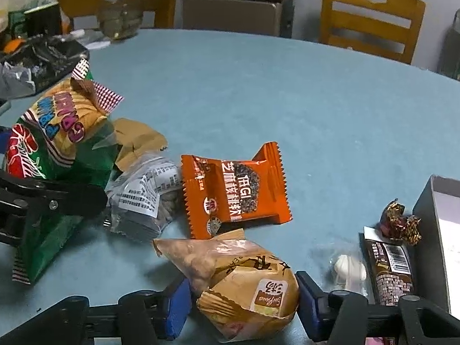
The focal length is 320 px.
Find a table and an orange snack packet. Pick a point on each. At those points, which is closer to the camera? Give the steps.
Table: at (324, 114), depth ~ 35.0 cm
Orange snack packet: at (234, 191), depth ~ 20.5 cm
Compare the depths: 20.5 < 35.0
Closer: orange snack packet
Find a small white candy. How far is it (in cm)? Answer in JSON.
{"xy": [350, 269], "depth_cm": 18.5}
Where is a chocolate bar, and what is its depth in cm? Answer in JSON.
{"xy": [388, 264], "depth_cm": 18.1}
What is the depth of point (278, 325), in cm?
12.2
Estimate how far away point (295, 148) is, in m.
0.29
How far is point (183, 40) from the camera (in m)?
0.59
